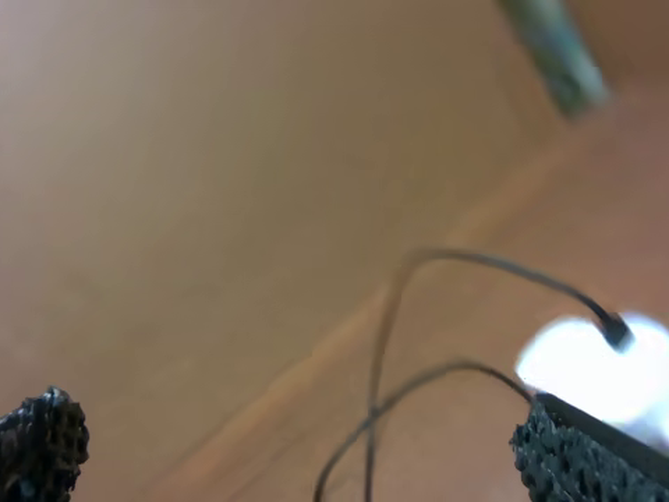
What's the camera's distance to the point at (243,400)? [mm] Approximately 667 mm.
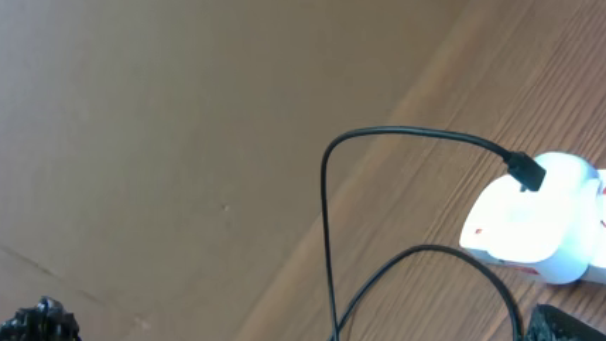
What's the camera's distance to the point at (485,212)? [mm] Approximately 325 mm.
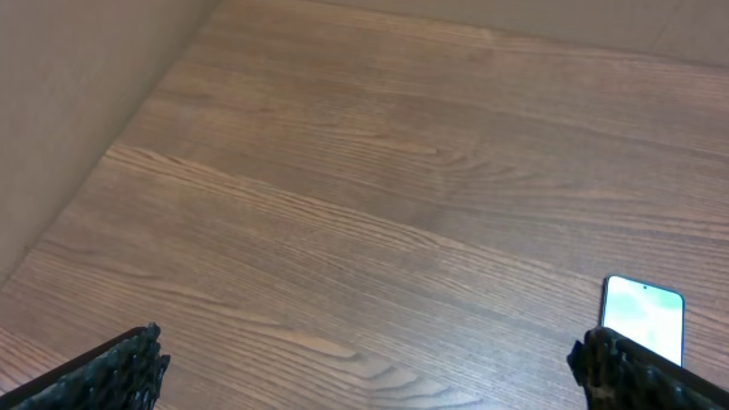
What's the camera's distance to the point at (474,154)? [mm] Approximately 548 mm.
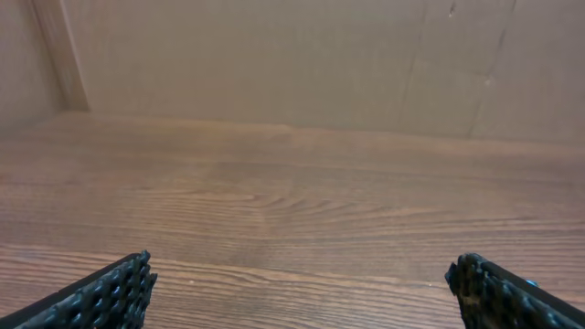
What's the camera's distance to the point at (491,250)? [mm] Approximately 332 mm.
